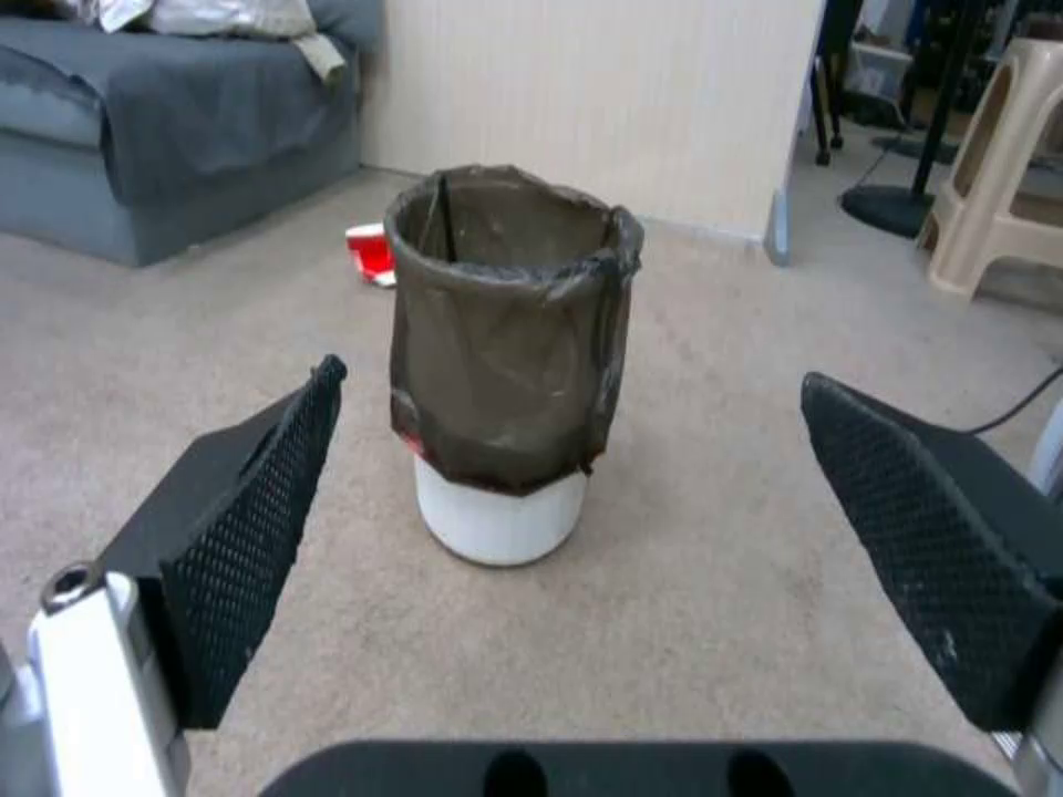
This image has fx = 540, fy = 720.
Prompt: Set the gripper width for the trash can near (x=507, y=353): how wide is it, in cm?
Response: 22.5 centimetres

